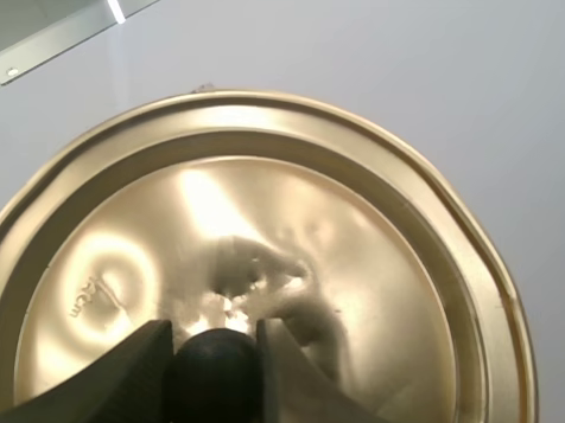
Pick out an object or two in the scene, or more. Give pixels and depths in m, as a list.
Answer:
- lid (375,250): 0.150 m

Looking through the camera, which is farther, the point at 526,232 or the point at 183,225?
the point at 526,232

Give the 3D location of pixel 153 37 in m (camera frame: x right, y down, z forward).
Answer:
(-0.097, -0.132, 0.346)

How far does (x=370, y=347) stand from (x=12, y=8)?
3.156 ft

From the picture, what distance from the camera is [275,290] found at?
0.15 m

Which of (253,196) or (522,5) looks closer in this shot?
(253,196)

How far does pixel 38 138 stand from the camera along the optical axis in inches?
13.04

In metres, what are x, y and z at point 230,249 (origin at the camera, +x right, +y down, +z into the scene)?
(-0.017, 0.012, 0.149)

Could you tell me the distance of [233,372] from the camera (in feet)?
0.39

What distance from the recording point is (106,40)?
343mm

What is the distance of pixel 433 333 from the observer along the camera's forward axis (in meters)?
0.14

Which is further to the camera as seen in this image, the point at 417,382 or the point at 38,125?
the point at 38,125

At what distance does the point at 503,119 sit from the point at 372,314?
286 mm

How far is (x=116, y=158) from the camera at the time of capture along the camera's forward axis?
0.490 ft

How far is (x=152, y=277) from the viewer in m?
0.15

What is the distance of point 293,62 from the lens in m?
0.35

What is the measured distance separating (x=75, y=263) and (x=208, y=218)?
1.89 inches

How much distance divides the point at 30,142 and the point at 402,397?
1.020 ft
